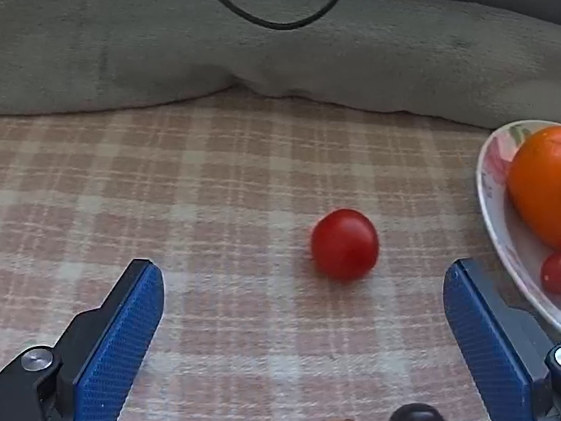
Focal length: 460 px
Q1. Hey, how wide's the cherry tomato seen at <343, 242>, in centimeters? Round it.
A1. approx. 3 centimeters

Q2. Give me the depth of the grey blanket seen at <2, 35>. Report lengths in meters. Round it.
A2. approx. 0.23 meters

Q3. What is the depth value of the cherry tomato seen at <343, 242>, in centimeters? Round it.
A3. approx. 20 centimeters

